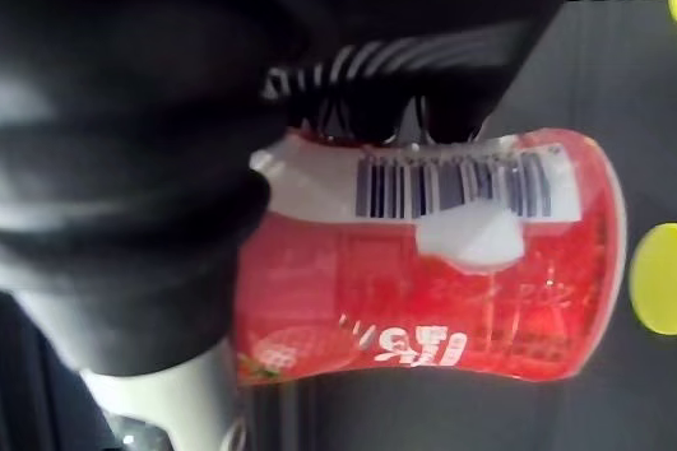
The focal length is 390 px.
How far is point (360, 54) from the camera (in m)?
0.066
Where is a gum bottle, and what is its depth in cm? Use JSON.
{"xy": [448, 293], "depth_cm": 8.0}
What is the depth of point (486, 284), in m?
0.079
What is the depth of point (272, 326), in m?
0.078
